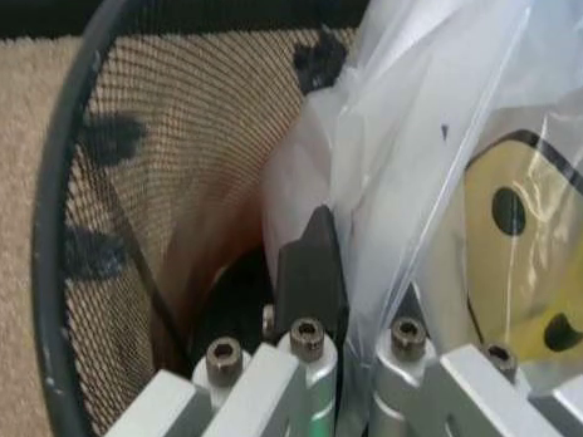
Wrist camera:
Between pixel (377, 108) and pixel (499, 381), the more distant from the lens is pixel (377, 108).
From the lens, pixel (4, 231) is about 372 mm away.
The image puts pixel (343, 212) at a depth of 129 mm.
The z-distance from the camera to pixel (390, 364) is 89 mm.
Between pixel (377, 108) and pixel (408, 403), the distance is 74 mm.
